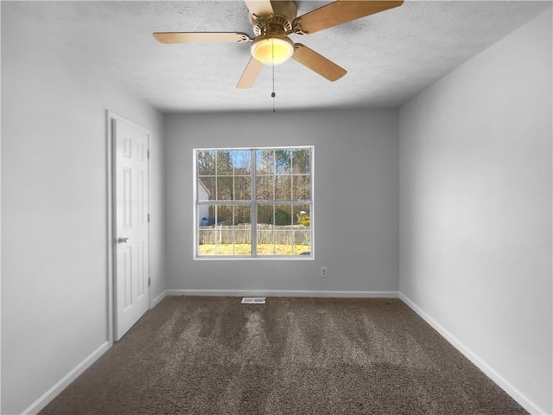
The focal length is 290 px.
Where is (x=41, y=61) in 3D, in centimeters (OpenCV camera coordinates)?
(-156, -97, 191)

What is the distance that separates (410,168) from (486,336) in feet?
6.34

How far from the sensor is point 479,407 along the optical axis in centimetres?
187

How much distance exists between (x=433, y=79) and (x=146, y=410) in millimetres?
3638

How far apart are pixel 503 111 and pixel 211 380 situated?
9.46 feet

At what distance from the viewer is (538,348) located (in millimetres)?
1772

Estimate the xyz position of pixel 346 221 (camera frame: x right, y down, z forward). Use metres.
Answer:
(0.94, 0.19, 3.82)

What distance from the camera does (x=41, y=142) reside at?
189 centimetres

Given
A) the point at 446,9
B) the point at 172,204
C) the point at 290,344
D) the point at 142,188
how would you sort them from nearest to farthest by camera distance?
the point at 446,9, the point at 290,344, the point at 142,188, the point at 172,204

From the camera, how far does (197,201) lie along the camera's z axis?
4004mm

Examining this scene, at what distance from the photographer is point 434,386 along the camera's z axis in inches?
80.7

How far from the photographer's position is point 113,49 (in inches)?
85.8

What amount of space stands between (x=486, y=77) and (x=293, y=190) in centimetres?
239

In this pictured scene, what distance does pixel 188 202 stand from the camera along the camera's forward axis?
12.8 feet

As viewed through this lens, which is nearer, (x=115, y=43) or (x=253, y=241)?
(x=115, y=43)

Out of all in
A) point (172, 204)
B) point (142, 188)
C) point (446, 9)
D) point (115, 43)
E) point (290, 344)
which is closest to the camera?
point (446, 9)

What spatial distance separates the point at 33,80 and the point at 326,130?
2986 mm

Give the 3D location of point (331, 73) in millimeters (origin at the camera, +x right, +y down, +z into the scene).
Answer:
(387, -948, 2018)

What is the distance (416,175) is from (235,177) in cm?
232

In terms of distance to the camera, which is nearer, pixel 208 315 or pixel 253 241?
pixel 208 315

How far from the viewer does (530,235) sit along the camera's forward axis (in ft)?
5.99

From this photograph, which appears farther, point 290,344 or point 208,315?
point 208,315

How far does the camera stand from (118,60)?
2.34 m
